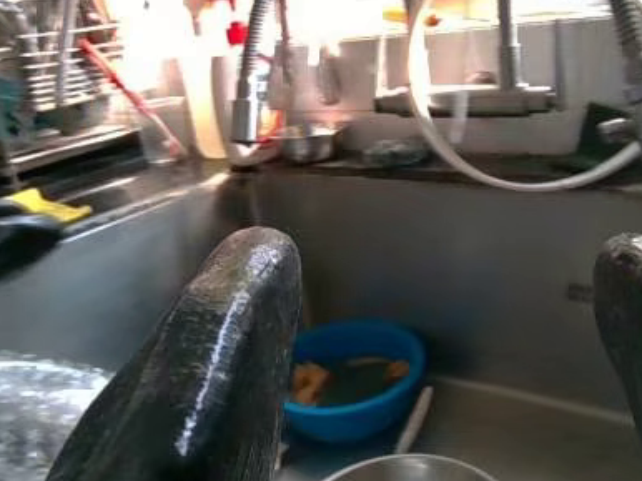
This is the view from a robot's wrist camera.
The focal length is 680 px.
Prompt: what depth is the point at (187, 173) at
(1) 44 cm (2) 143 cm (3) 79 cm
Response: (3)

Prompt: what depth is the point at (592, 152) at
(1) 32 cm (2) 18 cm (3) 57 cm (4) 101 cm
Response: (3)

Prompt: what depth is the point at (476, 84) at
(1) 122 cm (2) 61 cm (3) 87 cm (4) 44 cm
Response: (2)

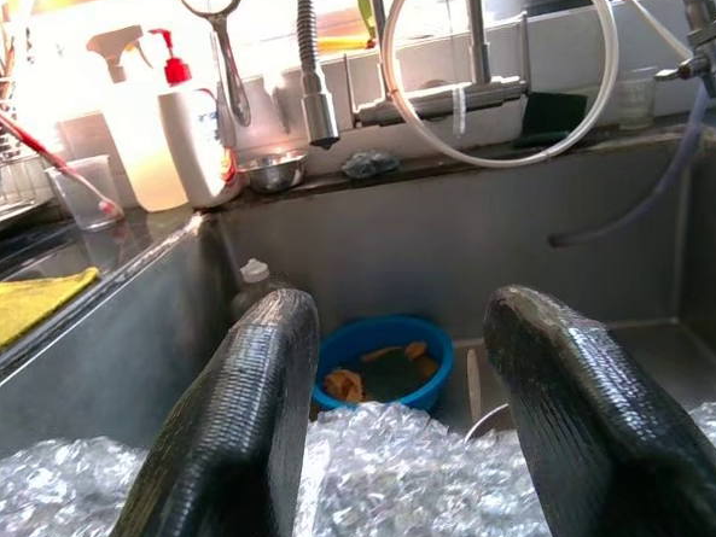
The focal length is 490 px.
Prompt: what depth is the point at (146, 6) at
(1) 57 cm (2) 110 cm
Response: (1)

Prompt: what depth is the point at (698, 368) at
(1) 48 cm (2) 31 cm
Response: (1)

Prompt: what depth is the point at (86, 65) at
(1) 17 cm (2) 9 cm (3) 32 cm (4) 59 cm
Response: (4)

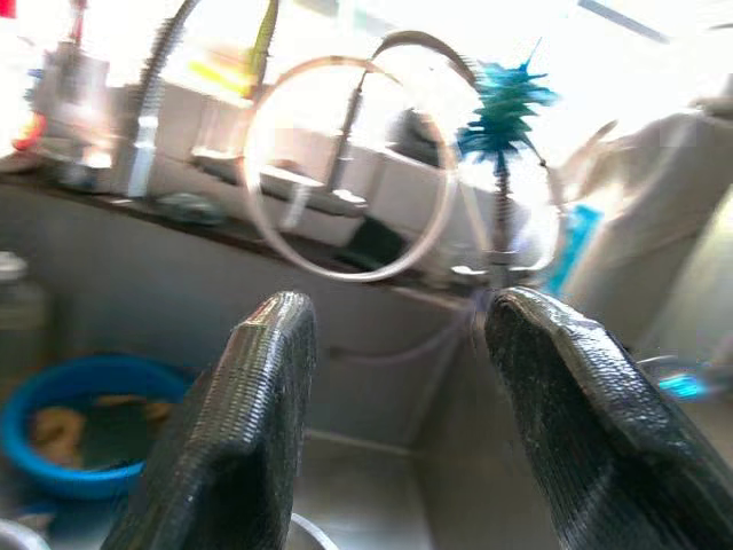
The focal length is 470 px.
Prompt: what depth is the point at (714, 25) at
(1) 46 cm (2) 30 cm
Response: (1)

Prompt: what depth is the point at (354, 448) at
(1) 58 cm (2) 31 cm
Response: (1)

Prompt: what depth is the point at (277, 189) at
(1) 30 cm (2) 47 cm
Response: (2)

